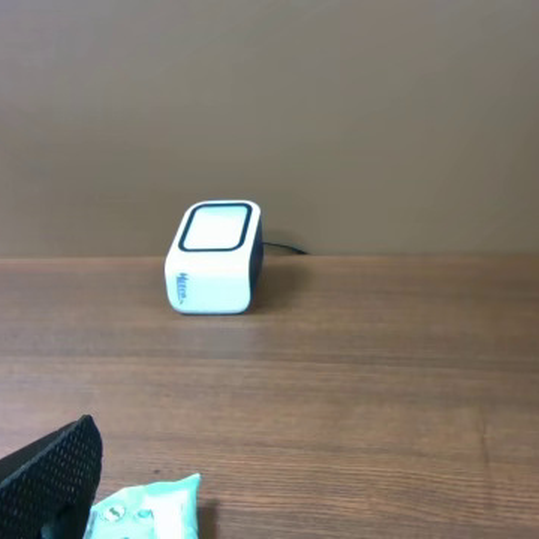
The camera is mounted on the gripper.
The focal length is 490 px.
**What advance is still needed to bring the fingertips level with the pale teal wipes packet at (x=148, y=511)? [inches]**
4.6

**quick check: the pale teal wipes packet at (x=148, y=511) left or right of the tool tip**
left

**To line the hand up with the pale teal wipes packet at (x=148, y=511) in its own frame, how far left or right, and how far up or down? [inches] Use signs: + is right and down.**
[-4.1, 6.5]

